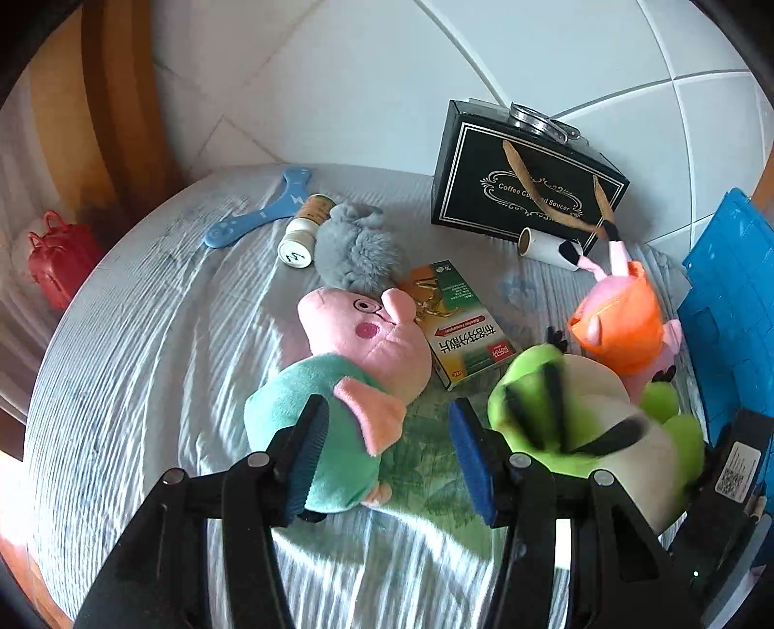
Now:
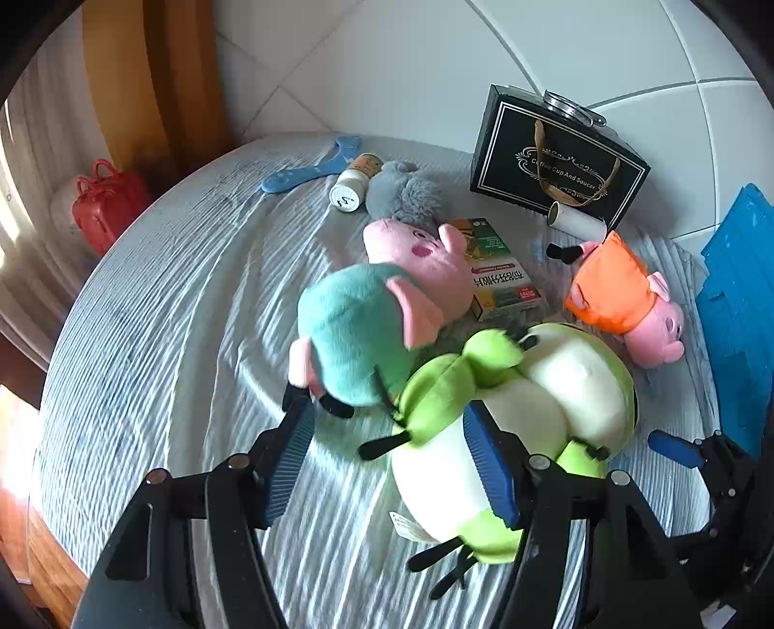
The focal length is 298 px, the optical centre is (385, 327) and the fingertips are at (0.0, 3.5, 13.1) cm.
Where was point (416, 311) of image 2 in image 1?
[374, 414]
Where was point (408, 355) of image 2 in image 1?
[374, 459]
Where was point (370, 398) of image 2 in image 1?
[342, 508]
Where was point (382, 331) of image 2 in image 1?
[340, 446]
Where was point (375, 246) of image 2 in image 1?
[314, 328]
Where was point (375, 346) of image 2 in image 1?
[334, 463]
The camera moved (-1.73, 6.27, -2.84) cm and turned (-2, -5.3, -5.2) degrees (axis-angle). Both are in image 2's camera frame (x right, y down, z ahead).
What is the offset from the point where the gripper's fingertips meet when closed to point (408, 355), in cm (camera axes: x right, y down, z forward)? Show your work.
Same point in image 1: (374, 459)
Lens distortion: too large to triangulate
Depth: about 21.2 cm
Right of the camera = (x - centre x) * depth / focal length = (408 - 385) * 21.2 / 298 = 1.6 cm
Down from the camera = (y - centre y) * depth / focal length = (355 - 327) * 21.2 / 298 = 2.0 cm
Offset = (right, down, depth) - fingertips = (1.6, 2.0, 21.2) - (0.0, 3.5, 13.1) = (1.6, -1.5, 8.1) cm
Between the fingers? no
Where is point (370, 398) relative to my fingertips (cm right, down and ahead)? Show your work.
Same point in image 1: (342, 508)
Lens distortion: too large to triangulate
Depth: about 20.4 cm
Right of the camera: about -1.1 cm
Down from the camera: about 5.0 cm
Offset = (right, down, depth) - fingertips = (-1.1, 5.0, 20.4) - (0.0, 3.5, 13.1) = (-1.1, 1.5, 7.3) cm
Between the fingers? no
